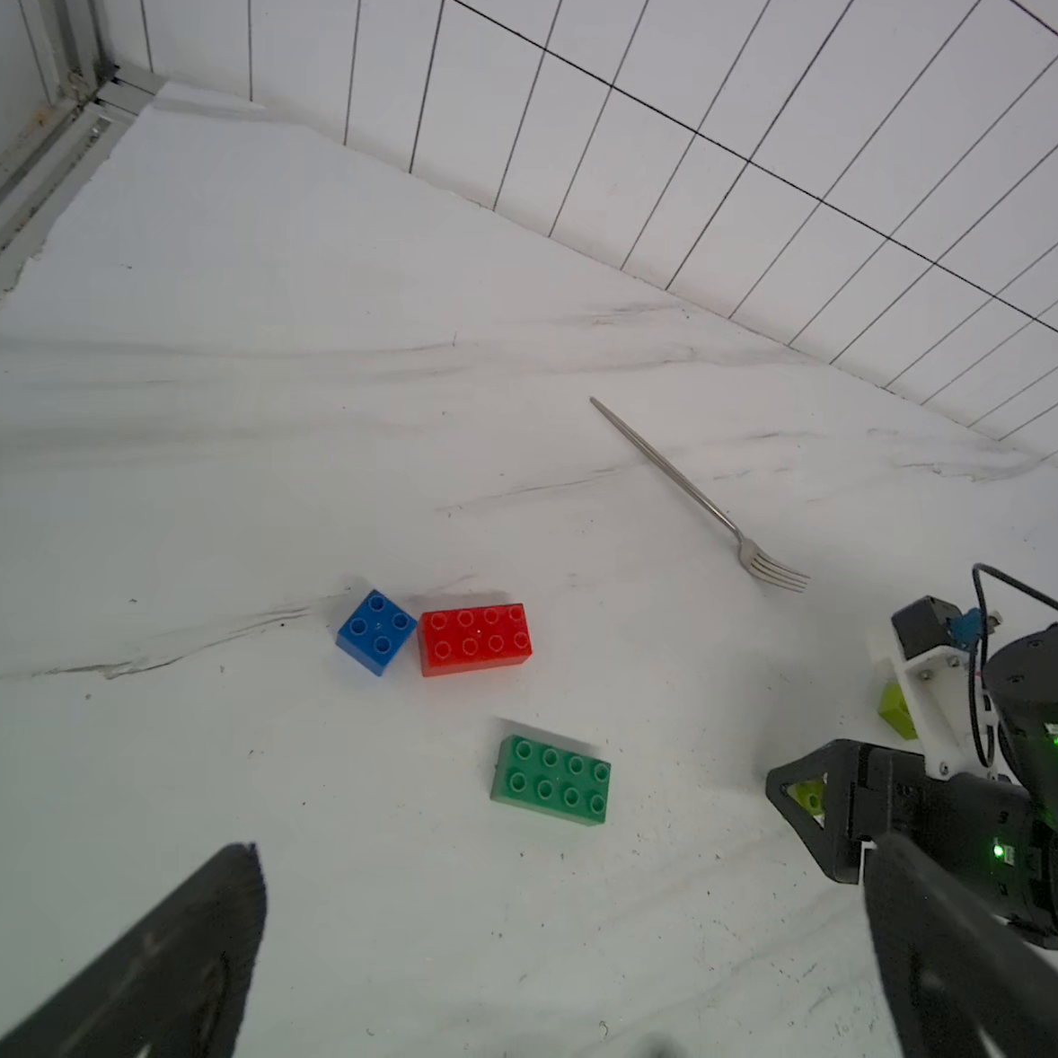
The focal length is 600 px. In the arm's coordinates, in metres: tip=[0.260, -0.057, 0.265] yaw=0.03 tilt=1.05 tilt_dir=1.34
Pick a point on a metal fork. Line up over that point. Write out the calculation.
Metal fork: at (750, 554)
Where the gripper would land: (342, 883)
Gap right in the picture ≈ 0.279 m
Gap up in the picture ≈ 0.218 m
Picture right, in the arm's axes = (cos(yaw), sin(yaw)) = (cos(0.03), sin(0.03)) = (1.000, 0.030)
Picture up, in the arm's axes = (-sin(yaw), cos(yaw)) = (-0.030, 1.000)
Move = gap right × picture right + gap up × picture up = 0.279 × (1.000, 0.030) + 0.218 × (-0.030, 1.000) = (0.272, 0.226) m
New position = tip + move = (0.260, -0.057) + (0.272, 0.226) = (0.532, 0.169) m
Distance to move = √(0.272² + 0.226²) = 0.354 m
Lined up before moving (within 0.02 m)? 0.354 ≥ 0.02, so no
